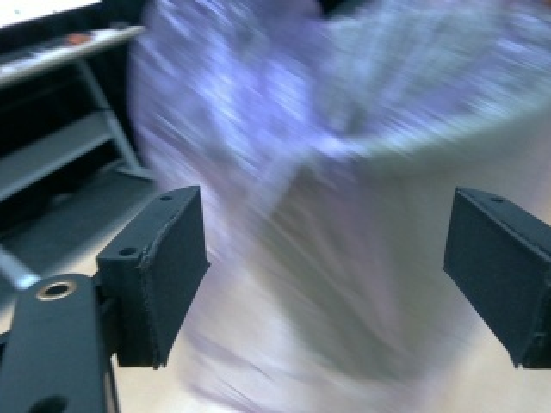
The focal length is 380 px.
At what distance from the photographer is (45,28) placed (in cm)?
171.4

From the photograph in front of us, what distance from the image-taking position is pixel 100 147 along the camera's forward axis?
7.119 feet

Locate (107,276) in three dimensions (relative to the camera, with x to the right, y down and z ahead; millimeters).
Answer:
(-34, 14, 78)

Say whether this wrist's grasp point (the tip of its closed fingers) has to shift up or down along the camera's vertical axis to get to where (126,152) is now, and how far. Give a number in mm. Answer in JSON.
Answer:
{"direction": "up", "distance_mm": 299}

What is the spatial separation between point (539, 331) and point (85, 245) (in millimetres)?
1827

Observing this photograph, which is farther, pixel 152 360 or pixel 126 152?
pixel 126 152

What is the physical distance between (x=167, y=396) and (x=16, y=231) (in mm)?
1946

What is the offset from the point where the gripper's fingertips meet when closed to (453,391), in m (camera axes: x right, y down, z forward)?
(0.104, 0.117, 0.131)

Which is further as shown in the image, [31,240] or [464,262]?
[31,240]

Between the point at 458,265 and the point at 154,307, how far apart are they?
0.08 m

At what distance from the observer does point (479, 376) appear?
248 millimetres

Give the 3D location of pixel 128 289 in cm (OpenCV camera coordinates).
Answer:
(-3.0, 1.7, 7.7)

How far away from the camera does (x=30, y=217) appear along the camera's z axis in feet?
6.33

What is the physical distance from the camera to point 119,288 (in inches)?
3.06

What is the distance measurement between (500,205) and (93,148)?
2297 mm

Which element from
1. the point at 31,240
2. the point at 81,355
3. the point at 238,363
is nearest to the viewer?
the point at 81,355

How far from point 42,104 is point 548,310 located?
220.7 centimetres

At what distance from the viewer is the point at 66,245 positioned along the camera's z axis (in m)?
1.70

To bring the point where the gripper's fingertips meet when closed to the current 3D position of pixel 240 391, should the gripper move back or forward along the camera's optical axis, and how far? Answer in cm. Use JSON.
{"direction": "forward", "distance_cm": 16.7}

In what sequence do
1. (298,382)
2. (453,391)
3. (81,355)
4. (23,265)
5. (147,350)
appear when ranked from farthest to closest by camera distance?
(23,265)
(298,382)
(453,391)
(147,350)
(81,355)

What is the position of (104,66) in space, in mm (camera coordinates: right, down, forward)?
(-918, -755, 2052)

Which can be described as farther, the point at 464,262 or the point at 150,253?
the point at 464,262

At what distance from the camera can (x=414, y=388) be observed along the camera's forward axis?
0.826 feet

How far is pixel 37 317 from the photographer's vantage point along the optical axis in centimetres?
6.8

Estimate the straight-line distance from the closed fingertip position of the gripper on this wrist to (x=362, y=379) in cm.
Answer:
19.4

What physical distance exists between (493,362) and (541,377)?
29mm

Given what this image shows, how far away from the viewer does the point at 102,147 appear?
217.5 centimetres
